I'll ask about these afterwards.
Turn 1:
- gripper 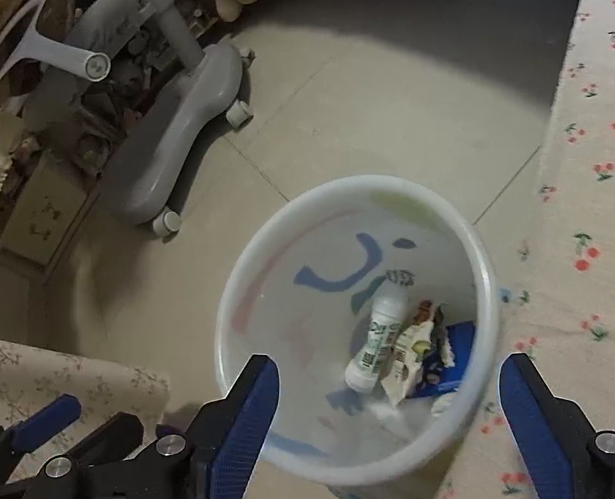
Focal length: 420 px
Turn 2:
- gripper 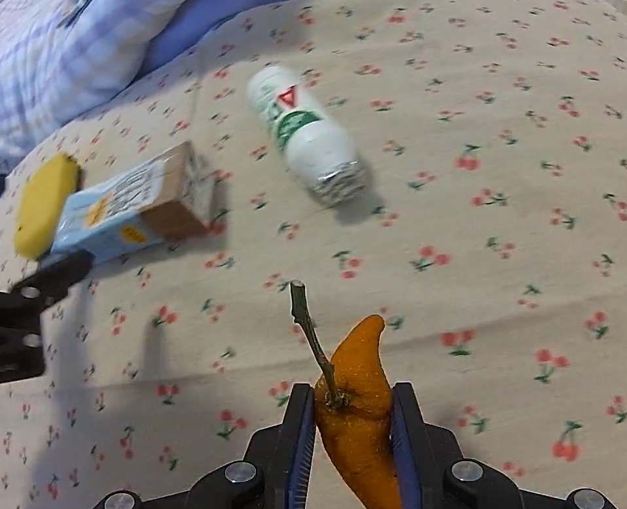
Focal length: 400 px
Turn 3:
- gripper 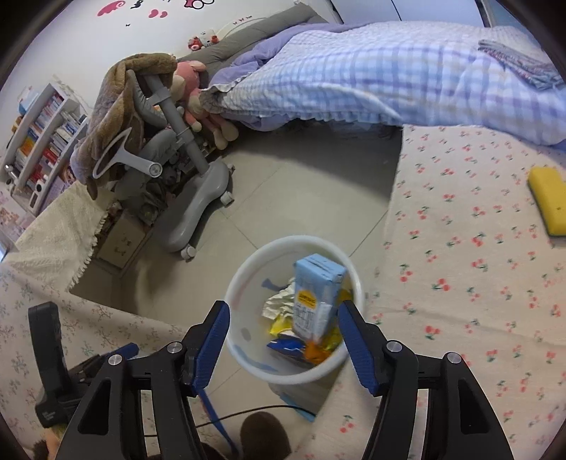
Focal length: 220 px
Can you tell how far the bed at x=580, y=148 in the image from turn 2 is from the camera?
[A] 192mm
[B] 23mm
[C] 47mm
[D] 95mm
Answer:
[A] 192mm
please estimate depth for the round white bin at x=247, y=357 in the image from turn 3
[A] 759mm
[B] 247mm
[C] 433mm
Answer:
[B] 247mm
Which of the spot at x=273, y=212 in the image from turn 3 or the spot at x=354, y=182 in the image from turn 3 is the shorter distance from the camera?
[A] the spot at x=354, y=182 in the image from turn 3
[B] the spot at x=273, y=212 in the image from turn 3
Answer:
[A] the spot at x=354, y=182 in the image from turn 3
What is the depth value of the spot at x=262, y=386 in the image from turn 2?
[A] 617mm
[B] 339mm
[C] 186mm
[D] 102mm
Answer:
[C] 186mm
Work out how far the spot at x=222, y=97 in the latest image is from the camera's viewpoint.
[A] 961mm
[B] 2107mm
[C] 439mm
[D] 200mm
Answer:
[A] 961mm
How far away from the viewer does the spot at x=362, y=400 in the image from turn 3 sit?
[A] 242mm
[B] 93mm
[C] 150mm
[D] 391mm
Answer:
[C] 150mm
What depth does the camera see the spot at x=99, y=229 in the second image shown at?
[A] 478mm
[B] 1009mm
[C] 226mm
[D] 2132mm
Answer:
[C] 226mm
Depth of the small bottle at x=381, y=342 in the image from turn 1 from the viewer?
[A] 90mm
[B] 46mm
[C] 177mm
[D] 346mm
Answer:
[D] 346mm
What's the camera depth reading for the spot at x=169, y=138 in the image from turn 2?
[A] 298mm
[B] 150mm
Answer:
[A] 298mm
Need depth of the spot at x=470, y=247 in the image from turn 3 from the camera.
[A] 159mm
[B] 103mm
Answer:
[A] 159mm
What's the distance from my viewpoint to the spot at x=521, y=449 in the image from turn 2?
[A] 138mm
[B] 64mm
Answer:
[A] 138mm
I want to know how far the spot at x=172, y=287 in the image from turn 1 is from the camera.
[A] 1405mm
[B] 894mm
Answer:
[B] 894mm
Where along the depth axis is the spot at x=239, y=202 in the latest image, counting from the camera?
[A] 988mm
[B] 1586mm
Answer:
[A] 988mm
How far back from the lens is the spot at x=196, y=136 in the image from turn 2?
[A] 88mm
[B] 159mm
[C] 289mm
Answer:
[C] 289mm
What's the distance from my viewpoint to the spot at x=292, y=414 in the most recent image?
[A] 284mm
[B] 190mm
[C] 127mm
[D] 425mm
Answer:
[D] 425mm
